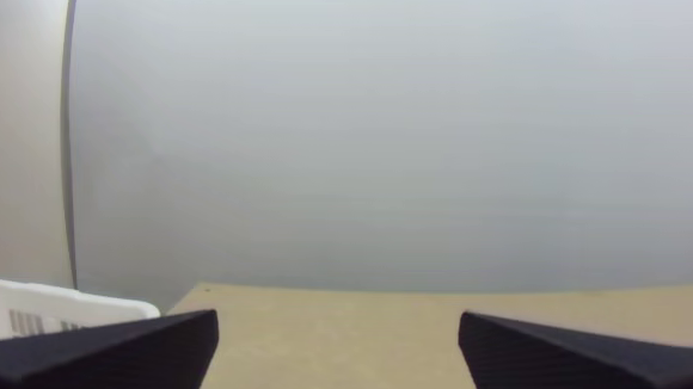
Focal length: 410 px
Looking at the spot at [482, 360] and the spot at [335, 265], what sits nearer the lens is the spot at [482, 360].
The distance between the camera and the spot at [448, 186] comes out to 26in.
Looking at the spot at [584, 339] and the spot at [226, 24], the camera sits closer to the spot at [584, 339].
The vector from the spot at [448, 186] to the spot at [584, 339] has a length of 24in.
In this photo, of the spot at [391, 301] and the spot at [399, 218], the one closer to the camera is the spot at [391, 301].
